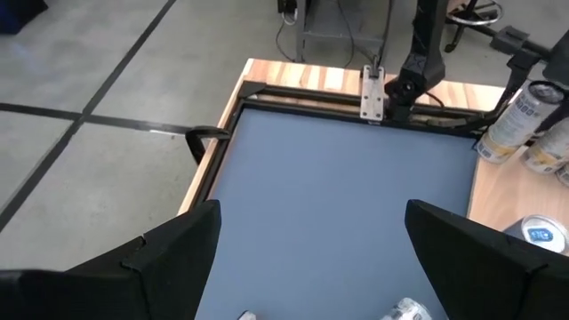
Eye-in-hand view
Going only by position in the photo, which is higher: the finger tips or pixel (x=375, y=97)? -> pixel (x=375, y=97)
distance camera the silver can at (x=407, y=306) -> 41 cm
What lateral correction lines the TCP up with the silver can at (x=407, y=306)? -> right: 16 cm
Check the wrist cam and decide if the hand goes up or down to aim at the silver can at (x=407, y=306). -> down
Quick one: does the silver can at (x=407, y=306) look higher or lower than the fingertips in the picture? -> lower
